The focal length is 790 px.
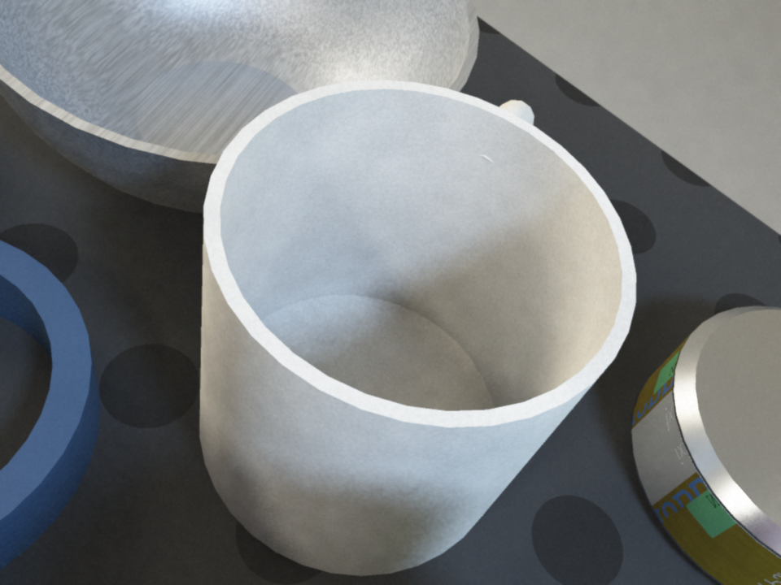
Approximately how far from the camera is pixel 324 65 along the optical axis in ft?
0.986

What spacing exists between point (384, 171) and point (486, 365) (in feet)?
0.227

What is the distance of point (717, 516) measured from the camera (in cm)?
20.2

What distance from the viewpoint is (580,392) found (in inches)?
5.63

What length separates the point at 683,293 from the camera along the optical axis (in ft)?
0.926

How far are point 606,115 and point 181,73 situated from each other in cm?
17.4

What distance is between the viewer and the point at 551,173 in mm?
183

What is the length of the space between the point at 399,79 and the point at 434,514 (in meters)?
0.168

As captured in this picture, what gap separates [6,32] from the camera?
0.240m

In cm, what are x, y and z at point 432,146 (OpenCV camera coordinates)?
(1.0, -3.6, 19.5)

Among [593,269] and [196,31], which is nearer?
[593,269]

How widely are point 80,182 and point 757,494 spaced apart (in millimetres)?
220

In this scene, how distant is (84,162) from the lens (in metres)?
0.208

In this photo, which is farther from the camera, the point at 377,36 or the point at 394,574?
the point at 377,36

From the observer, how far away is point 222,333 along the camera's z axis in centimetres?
14.8

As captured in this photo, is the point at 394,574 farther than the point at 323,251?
No

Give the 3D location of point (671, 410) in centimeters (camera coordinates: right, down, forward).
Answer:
(7.7, 3.2, 21.6)

